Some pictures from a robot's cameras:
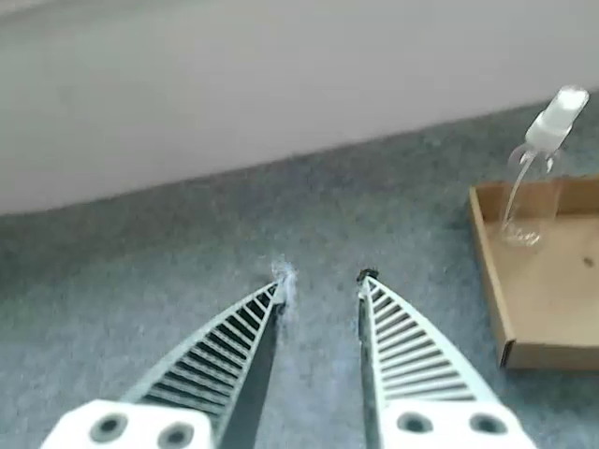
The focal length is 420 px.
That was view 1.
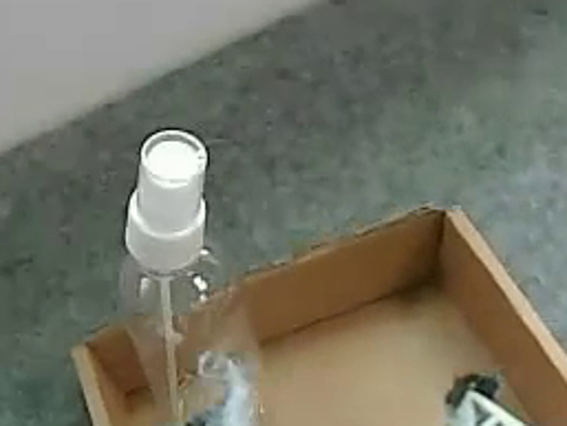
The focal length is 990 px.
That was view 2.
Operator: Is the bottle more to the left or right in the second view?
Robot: left
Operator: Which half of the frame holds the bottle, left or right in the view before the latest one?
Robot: right
